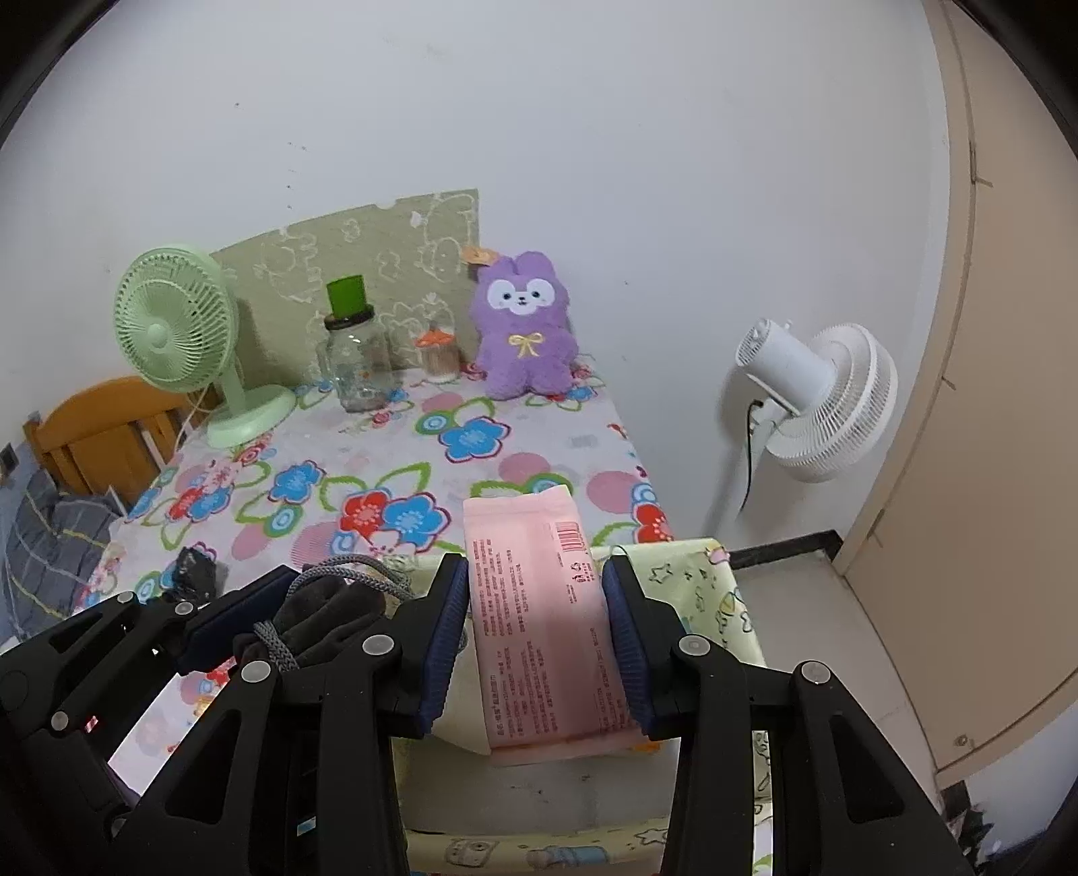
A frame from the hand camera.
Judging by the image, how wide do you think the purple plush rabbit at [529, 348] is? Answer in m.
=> 0.120
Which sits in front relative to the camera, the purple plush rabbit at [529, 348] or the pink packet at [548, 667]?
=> pink packet
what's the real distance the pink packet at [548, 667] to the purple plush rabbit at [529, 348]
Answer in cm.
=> 47.1
